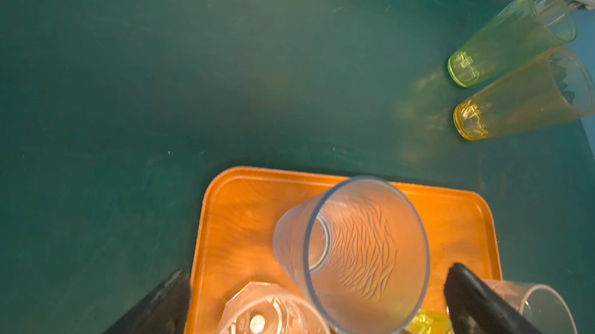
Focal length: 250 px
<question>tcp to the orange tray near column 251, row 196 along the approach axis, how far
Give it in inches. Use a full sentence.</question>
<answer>The fingertips would draw even with the orange tray near column 251, row 196 after a forward move of 5.7 inches.</answer>
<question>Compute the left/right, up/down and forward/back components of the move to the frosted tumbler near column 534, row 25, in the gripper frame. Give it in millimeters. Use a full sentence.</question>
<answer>The hand-frame displacement from the fingertips to the frosted tumbler near column 534, row 25 is 268 millimeters to the right, 59 millimeters up and 265 millimeters forward.</answer>
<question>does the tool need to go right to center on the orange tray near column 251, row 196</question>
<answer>no</answer>
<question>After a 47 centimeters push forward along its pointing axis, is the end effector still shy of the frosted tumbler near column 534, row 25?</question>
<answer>no</answer>
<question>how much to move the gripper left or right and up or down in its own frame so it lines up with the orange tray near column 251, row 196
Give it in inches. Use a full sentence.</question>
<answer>The sideways and vertical offset from the gripper's axis to the orange tray near column 251, row 196 is 2.6 inches to the left and 3.3 inches down.</answer>
